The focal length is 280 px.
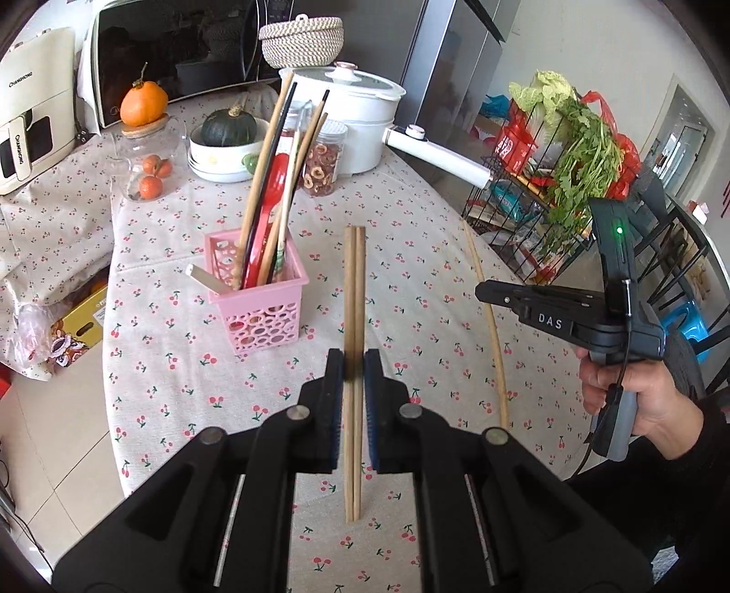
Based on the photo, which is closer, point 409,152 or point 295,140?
point 295,140

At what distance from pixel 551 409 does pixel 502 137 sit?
0.530 meters

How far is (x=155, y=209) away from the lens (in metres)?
0.352

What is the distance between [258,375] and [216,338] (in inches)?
2.39

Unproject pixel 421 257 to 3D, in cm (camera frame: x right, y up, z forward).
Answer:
(10.2, 4.4, 40.7)

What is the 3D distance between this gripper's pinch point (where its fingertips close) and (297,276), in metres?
0.108

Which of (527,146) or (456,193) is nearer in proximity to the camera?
(527,146)

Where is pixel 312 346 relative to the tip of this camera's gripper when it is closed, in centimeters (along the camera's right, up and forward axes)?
(-4.1, -2.7, 15.3)

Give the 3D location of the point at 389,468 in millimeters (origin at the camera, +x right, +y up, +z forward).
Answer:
(11, -52, 67)

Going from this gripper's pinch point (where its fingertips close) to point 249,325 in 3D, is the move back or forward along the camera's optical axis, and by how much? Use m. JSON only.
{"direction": "forward", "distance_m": 0.098}

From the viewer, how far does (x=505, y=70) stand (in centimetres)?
176.3

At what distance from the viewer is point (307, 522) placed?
6.73 inches

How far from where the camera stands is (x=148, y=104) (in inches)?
10.24

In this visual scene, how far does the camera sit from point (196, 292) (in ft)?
0.952

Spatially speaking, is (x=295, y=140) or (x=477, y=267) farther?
(x=477, y=267)

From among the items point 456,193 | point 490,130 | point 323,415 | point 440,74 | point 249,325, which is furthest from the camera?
point 490,130

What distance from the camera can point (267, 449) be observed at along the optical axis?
62mm

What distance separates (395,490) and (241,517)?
0.220 metres

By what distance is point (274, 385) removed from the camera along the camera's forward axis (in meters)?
0.249

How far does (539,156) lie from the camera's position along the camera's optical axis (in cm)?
42.1

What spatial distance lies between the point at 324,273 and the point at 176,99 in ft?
1.585

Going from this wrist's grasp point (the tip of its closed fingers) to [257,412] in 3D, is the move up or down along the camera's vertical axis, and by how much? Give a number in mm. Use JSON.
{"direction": "down", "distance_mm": 80}

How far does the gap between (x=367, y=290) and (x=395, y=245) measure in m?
0.104

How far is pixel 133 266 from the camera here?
11.19 inches

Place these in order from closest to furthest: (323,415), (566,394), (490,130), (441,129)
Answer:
1. (323,415)
2. (566,394)
3. (441,129)
4. (490,130)

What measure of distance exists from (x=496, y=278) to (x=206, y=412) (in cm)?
43.3

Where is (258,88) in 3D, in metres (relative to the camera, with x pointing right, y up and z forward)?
(-0.247, 0.524, 0.576)
